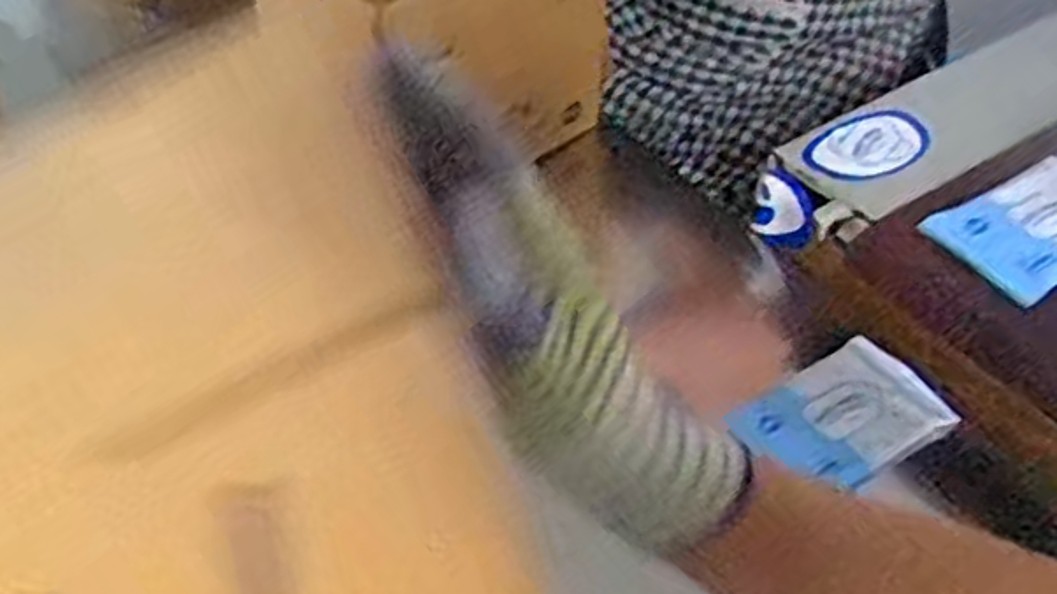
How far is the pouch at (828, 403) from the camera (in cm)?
68.4
